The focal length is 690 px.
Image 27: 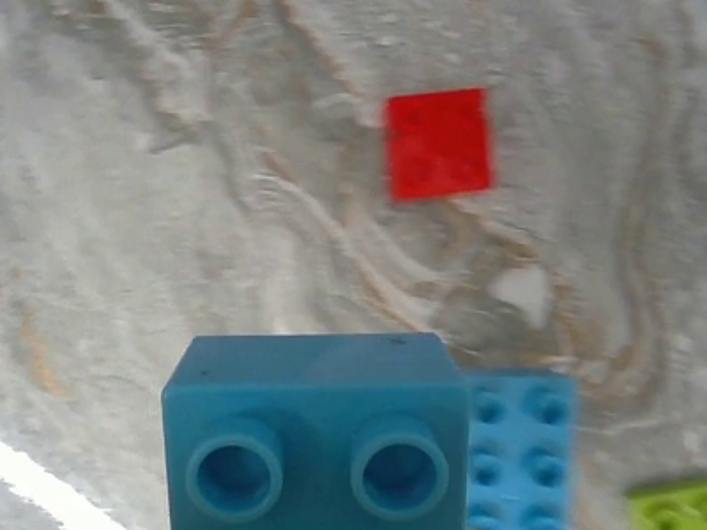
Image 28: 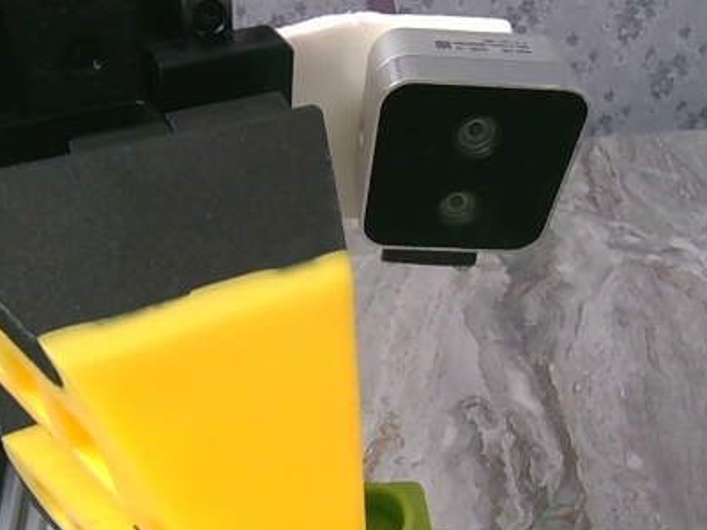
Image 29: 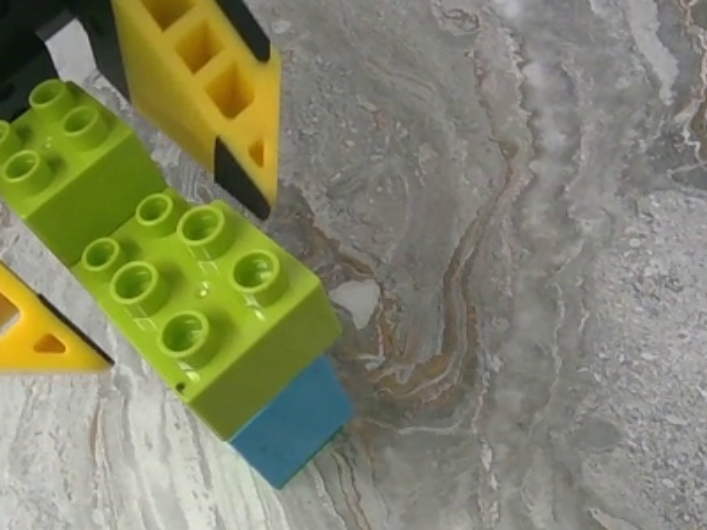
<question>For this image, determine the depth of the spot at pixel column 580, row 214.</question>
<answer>10.5 inches.</answer>
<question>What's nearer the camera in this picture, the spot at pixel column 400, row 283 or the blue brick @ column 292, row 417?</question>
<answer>Looks like the blue brick @ column 292, row 417.</answer>
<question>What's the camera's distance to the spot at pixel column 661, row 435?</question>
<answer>About 8.5 inches.</answer>
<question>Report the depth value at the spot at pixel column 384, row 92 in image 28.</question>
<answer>5.3 inches from the camera.</answer>
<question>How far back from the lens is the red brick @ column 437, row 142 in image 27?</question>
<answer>I'd say 8.6 inches.</answer>
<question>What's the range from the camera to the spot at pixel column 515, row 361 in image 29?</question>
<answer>9.4 inches from the camera.</answer>
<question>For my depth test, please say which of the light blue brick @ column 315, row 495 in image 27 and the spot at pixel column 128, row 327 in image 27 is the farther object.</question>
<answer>The spot at pixel column 128, row 327 in image 27 is deeper.</answer>
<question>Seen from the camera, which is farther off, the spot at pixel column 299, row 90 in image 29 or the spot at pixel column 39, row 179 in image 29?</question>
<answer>The spot at pixel column 299, row 90 in image 29 is more distant.</answer>
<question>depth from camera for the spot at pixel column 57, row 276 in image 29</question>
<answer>Estimated at 11.9 inches.</answer>
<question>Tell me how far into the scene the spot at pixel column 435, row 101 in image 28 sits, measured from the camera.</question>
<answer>I'd estimate 5.3 inches.</answer>
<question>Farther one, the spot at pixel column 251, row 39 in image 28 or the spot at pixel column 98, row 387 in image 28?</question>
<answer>It's the spot at pixel column 251, row 39 in image 28.</answer>
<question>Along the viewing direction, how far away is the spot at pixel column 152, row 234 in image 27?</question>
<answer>9.1 inches, roughly.</answer>
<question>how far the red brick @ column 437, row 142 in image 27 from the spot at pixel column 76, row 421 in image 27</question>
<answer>Approximately 6.0 inches.</answer>
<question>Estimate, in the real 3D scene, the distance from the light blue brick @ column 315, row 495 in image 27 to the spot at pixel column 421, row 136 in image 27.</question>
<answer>About 6.4 inches, straight-line.</answer>
